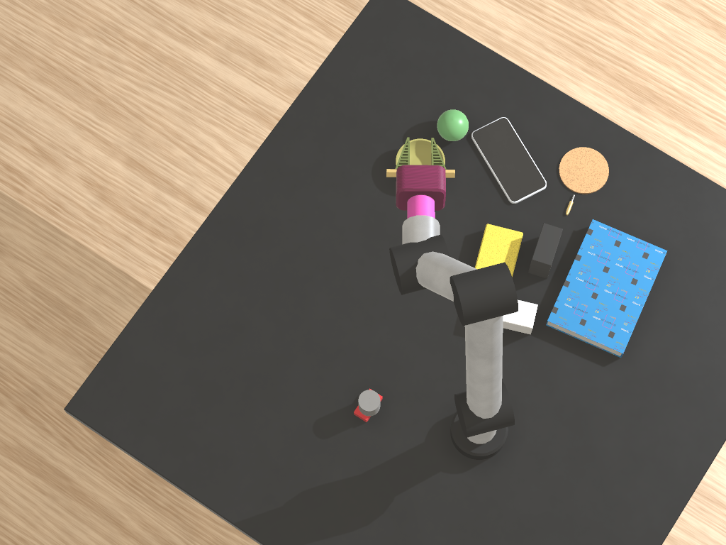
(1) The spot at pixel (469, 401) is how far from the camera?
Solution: About 257 centimeters from the camera.
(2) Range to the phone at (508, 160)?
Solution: That's 293 centimeters.
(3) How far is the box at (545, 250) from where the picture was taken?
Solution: Estimated at 281 centimeters.
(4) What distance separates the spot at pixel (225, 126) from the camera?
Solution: 377 centimeters.
